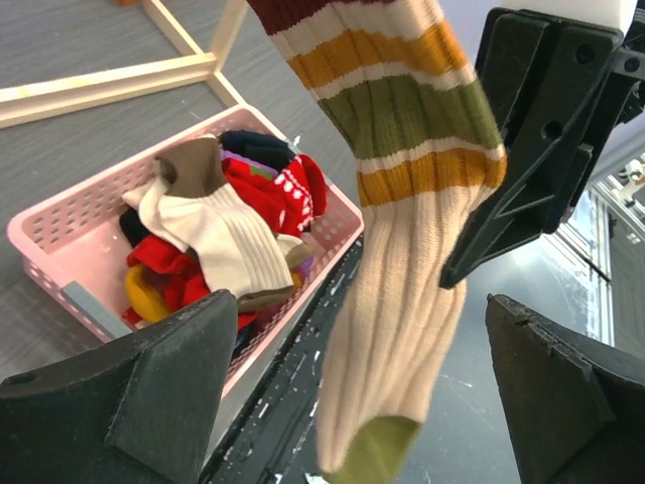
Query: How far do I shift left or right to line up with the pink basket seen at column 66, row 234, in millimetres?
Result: Should be 272 mm left.
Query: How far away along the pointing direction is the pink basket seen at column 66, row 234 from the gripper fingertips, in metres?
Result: 0.178 m or so.
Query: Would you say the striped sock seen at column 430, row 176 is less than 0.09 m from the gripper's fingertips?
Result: Yep.
